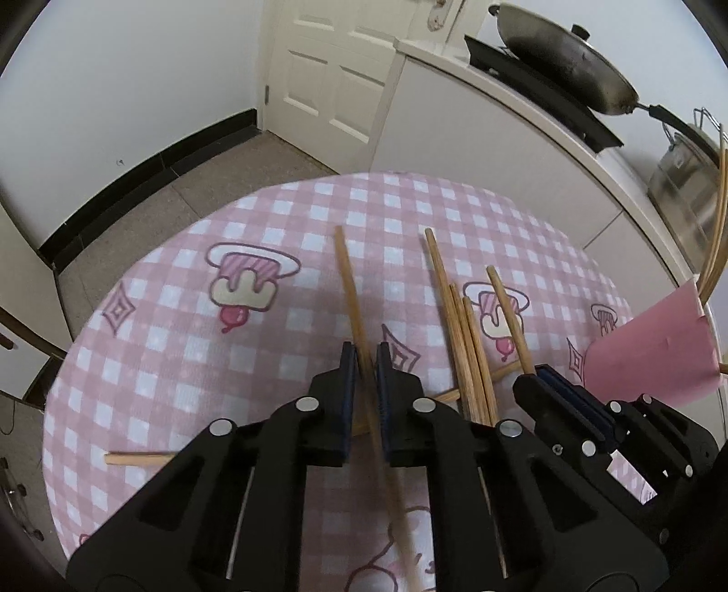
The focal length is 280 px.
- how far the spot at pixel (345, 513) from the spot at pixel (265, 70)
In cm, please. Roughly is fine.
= 157
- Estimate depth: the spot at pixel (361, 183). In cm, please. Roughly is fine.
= 19
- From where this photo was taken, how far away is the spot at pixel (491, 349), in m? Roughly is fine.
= 0.15
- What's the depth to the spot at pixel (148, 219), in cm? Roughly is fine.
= 91
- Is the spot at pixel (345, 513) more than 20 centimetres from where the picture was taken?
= No
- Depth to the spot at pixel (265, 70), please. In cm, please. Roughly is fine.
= 104
